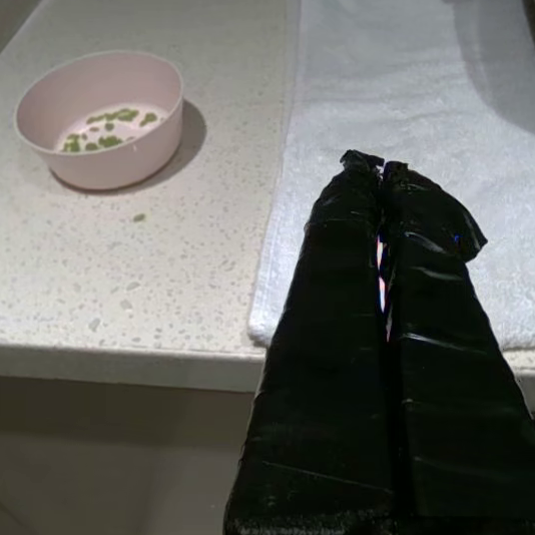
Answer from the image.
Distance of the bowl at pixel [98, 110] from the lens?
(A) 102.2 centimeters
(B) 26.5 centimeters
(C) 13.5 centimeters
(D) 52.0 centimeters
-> D
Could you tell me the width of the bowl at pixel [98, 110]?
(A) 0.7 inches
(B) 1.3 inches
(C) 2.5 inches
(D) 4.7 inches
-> D
